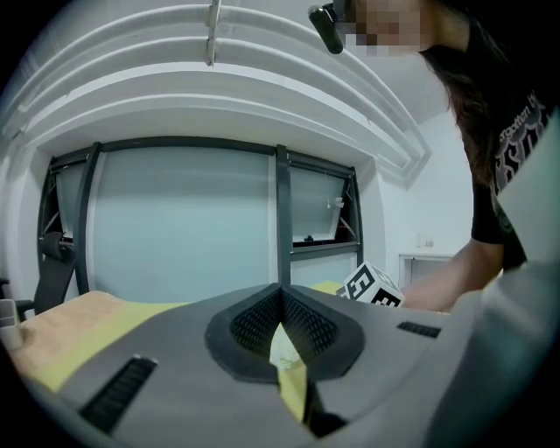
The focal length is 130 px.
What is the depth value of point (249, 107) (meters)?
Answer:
Around 0.680 meters.
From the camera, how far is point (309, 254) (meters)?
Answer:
Around 1.055 meters.
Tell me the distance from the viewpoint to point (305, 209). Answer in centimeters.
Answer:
Around 135.0 centimeters.
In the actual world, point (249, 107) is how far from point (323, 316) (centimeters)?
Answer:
Around 103.4 centimeters.
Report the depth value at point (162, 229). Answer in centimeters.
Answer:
Around 74.6 centimeters.
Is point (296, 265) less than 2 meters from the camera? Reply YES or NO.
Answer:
YES.
